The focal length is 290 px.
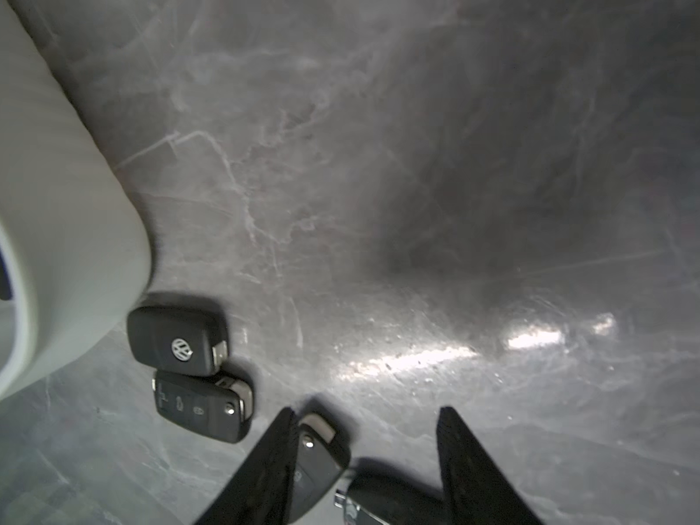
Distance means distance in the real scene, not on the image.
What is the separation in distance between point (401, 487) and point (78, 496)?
295mm

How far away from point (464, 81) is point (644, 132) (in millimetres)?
64

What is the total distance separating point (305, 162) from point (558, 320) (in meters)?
0.13

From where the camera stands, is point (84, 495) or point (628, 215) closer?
point (628, 215)

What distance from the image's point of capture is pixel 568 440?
0.13m

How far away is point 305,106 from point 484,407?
6.04 inches

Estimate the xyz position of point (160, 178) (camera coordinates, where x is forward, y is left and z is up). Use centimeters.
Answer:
(16.8, 10.7, 4.5)

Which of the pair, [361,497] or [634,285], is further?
[361,497]

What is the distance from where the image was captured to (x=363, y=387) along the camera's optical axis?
0.504ft

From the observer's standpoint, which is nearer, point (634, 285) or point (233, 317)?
point (634, 285)

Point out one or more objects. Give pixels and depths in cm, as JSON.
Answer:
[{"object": "table", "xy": [425, 182], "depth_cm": 12.5}, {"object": "black car key", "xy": [321, 463], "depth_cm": 15.2}]

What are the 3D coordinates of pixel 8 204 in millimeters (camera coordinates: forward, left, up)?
(113, 129, 21)

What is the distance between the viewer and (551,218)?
0.373 feet

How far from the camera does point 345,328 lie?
150 mm

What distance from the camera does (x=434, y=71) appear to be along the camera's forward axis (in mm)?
116

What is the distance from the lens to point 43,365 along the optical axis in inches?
5.56

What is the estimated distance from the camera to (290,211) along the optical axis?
0.15 meters

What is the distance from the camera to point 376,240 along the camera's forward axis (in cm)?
13.6
